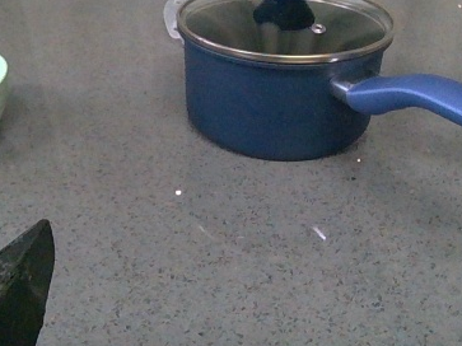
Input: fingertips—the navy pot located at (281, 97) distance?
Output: 256 mm.
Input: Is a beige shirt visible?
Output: No.
